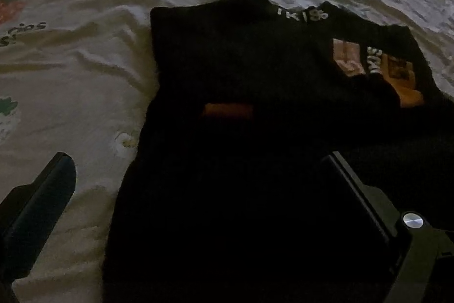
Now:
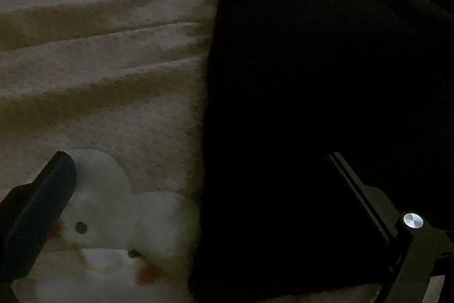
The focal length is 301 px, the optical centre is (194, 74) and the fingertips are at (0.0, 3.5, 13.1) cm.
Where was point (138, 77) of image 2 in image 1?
[56, 278]
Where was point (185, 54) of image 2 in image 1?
[89, 257]
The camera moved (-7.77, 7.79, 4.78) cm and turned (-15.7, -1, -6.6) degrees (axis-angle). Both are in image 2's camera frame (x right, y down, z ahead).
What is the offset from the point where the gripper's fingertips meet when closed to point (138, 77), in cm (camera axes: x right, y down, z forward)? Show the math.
Match in image 1: (56, 278)
Lens distortion: too large to triangulate
Depth: about 13.8 cm
Right of the camera = (x - centre x) * depth / focal length = (138 - 194) * 13.8 / 301 = -2.6 cm
Down from the camera = (y - centre y) * depth / focal length = (77 - 74) * 13.8 / 301 = 0.1 cm
Offset = (right, down, depth) - fingertips = (-2.6, 0.1, 13.8) - (0.0, 3.5, 13.1) = (-2.6, -3.4, 0.7) cm
Between the fingers? no
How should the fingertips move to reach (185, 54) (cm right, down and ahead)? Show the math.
Match in image 1: (89, 257)
Lens distortion: too large to triangulate
Depth: about 15.3 cm
Right of the camera = (x - centre x) * depth / focal length = (185 - 194) * 15.3 / 301 = -0.5 cm
Down from the camera = (y - centre y) * depth / focal length = (54 - 74) * 15.3 / 301 = -1.0 cm
Offset = (right, down, depth) - fingertips = (-0.5, -1.0, 15.3) - (0.0, 3.5, 13.1) = (-0.5, -4.5, 2.2) cm
Between the fingers? no
